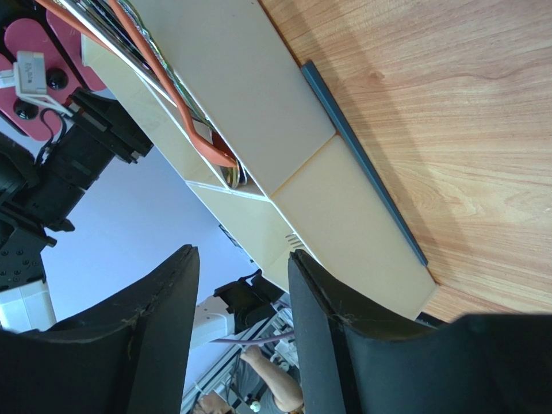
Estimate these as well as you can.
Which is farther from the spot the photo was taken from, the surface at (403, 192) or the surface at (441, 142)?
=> the surface at (403, 192)
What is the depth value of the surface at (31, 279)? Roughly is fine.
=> 15 in
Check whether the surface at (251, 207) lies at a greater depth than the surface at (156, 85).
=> yes
